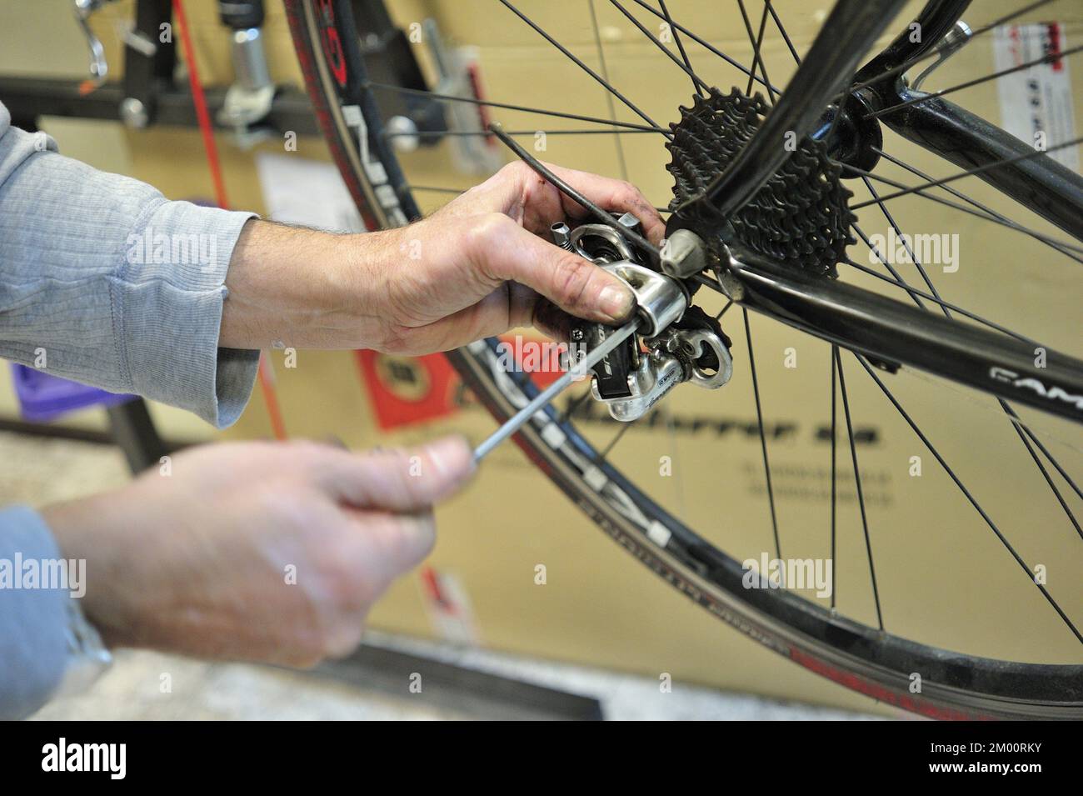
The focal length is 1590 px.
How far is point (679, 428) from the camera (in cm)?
111.1
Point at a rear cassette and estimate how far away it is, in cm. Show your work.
Pixel: (781, 202)
Endpoints: (681, 112), (844, 252)
Span in pixels = √((844 − 681)² + (252 − 112)²) = 215 px
Actual span ≈ 10.2 cm
Depth = focal length × actual span ÷ span in pixels = 1590 × 10.2 ÷ 215 = 75.4 cm
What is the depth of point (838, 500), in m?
1.078
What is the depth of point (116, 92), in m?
1.111
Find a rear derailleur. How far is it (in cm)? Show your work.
Pixel: (656, 335)
Endpoints: (589, 224), (674, 387)
Span in pixels = √((674 − 589)² + (387 − 224)²) = 184 px
Actual span ≈ 8.8 cm
Depth = focal length × actual span ÷ span in pixels = 1590 × 8.8 ÷ 184 = 76.0 cm
